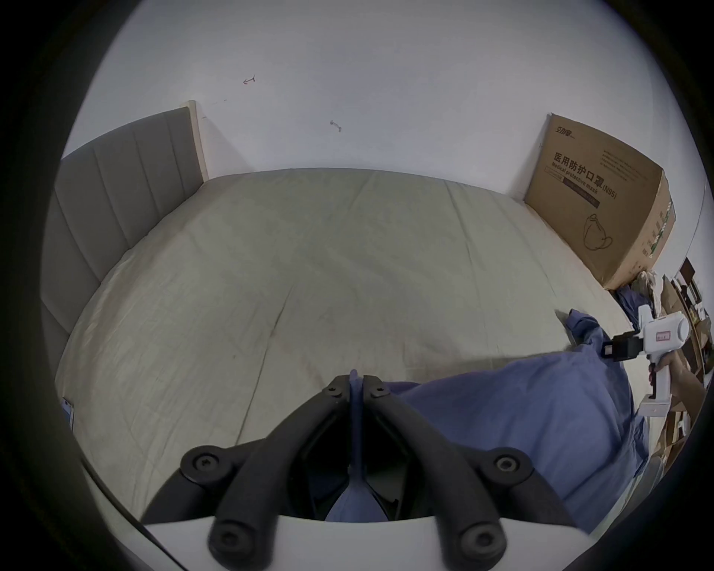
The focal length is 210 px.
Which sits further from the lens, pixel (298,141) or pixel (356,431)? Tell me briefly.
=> Looks like pixel (298,141).
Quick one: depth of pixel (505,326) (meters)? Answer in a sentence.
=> Pixel (505,326) sits about 0.264 metres away.
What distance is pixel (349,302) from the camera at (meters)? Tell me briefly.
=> About 0.281 metres.
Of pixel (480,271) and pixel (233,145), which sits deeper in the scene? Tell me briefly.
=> Pixel (233,145), by depth.
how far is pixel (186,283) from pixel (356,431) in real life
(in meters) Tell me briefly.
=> About 0.360 metres apart.
